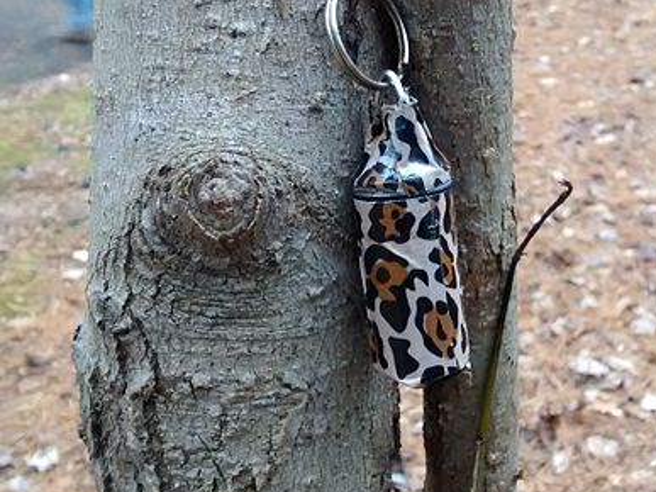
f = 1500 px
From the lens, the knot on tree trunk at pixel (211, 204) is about 33 centimeters away.
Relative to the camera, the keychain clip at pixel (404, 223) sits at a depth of 34 centimeters.
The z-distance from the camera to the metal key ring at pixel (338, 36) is 34 centimeters.
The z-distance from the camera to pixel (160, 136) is 34 centimeters.
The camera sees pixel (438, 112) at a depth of 36 centimeters.
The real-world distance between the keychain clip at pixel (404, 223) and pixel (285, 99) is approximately 4 centimeters.
